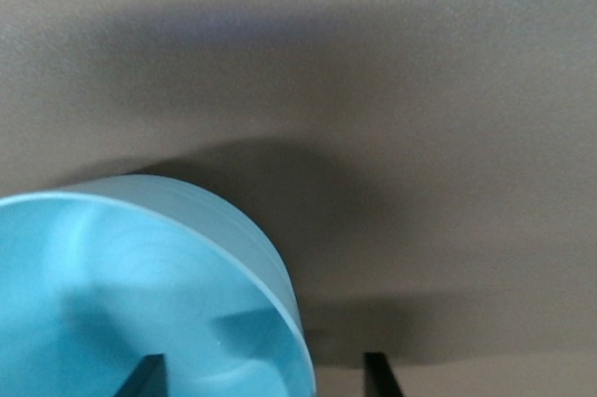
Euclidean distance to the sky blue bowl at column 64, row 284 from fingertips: 0.083 metres.
